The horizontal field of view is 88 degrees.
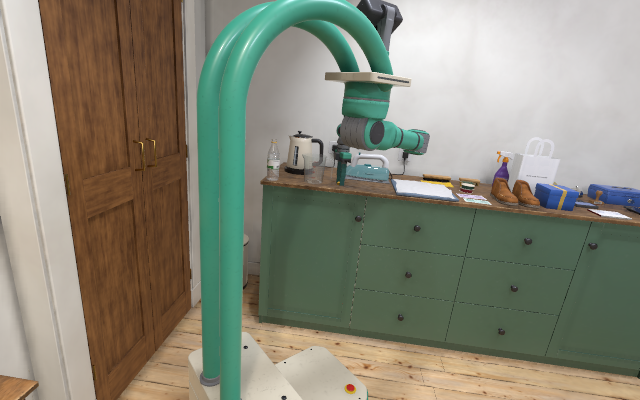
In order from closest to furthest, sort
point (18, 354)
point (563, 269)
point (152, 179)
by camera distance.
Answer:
point (18, 354), point (152, 179), point (563, 269)

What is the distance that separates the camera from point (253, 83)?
7.010 ft

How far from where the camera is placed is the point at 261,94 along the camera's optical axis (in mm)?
2151

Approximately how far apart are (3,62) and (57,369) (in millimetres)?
973

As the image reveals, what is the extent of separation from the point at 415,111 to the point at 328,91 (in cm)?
56.4

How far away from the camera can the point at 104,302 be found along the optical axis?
4.274 feet

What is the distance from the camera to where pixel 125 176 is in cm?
132.5

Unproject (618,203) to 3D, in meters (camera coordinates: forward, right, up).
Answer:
(1.864, 1.689, -0.020)

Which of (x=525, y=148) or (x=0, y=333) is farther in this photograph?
(x=525, y=148)

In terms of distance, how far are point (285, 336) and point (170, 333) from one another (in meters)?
0.641

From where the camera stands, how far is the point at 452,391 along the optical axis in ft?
5.376

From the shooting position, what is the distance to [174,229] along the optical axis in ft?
5.835

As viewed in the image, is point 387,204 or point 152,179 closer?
point 152,179

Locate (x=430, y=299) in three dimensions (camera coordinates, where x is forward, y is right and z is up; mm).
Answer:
(1809, 607, -546)

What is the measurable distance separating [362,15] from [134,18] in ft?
3.120

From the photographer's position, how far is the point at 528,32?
1.889 meters

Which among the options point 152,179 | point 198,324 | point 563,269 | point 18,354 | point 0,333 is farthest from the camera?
point 198,324

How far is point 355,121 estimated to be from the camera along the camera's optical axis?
3.488ft

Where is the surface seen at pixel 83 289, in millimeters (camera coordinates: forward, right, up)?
(1173, -842, -318)

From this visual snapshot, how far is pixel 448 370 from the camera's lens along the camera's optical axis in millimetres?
1769

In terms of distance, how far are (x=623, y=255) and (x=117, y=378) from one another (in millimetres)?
2439

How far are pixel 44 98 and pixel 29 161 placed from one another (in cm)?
18.4

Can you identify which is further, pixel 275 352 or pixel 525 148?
pixel 525 148
